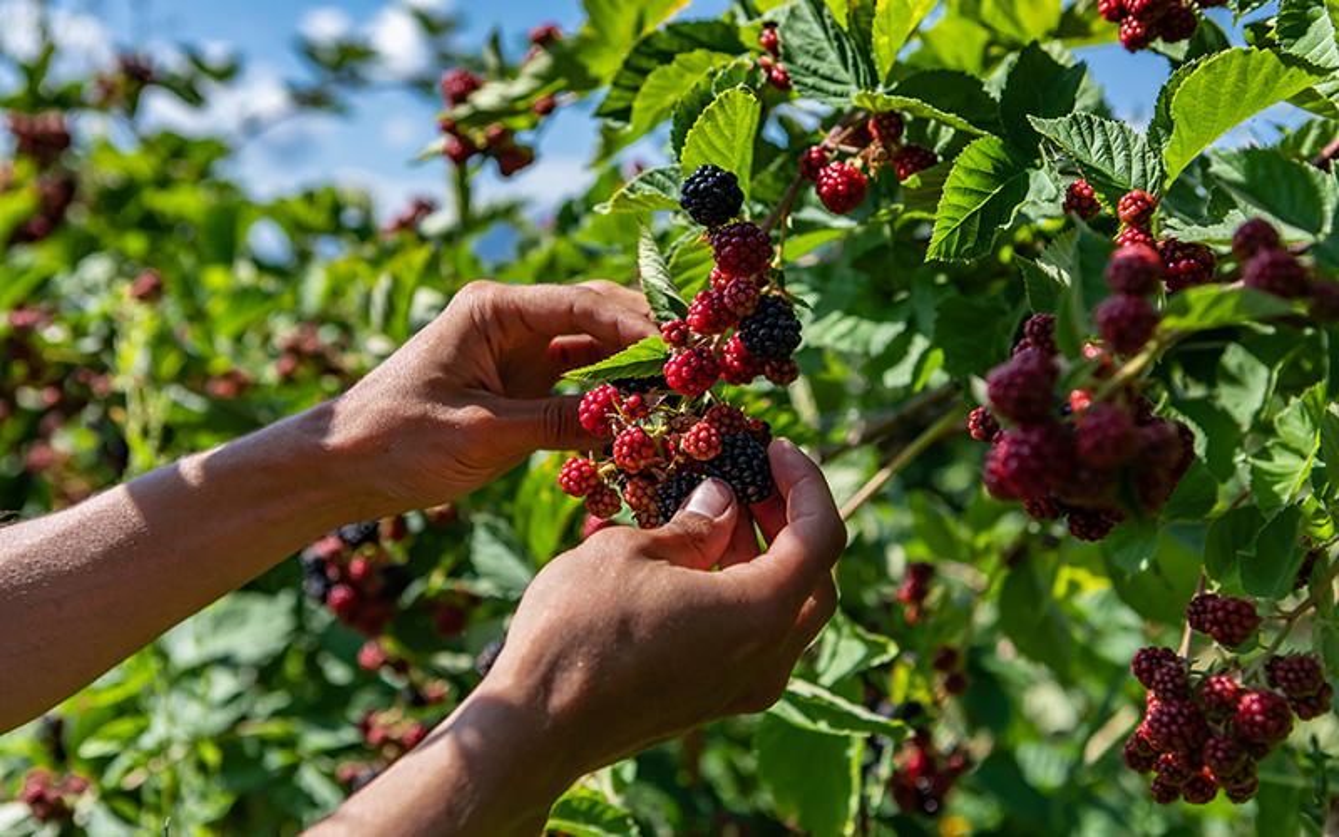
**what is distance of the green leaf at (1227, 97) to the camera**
49.4 centimetres

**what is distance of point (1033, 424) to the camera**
41.1 centimetres

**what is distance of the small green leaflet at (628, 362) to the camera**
52.8 centimetres

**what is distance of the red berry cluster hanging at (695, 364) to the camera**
52.6 centimetres

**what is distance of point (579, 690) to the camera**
47.4 centimetres

